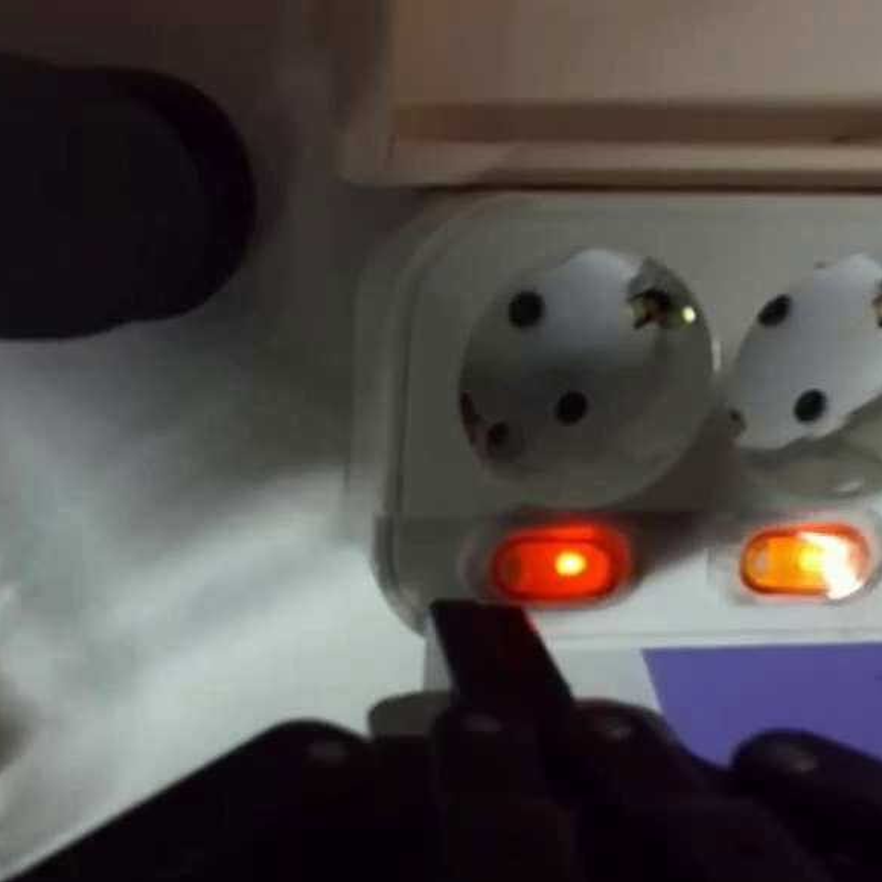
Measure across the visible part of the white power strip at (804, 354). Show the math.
True size ≈ 7.4 cm
Endpoints: (802, 641), (806, 196)
Size in pixels = √((806 − 802)² + (641 − 196)²) = 445 px
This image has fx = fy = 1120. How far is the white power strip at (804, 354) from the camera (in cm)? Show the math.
Distance from the camera = focal length × true size ÷ size in pixels = 1120 × 7.4 ÷ 445 = 18.6 cm
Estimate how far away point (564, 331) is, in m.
0.18
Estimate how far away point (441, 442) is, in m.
0.17
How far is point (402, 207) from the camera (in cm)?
19.5
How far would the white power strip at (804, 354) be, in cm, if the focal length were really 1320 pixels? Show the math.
Distance from the camera = focal length × true size ÷ size in pixels = 1320 × 7.4 ÷ 445 = 22.0 cm
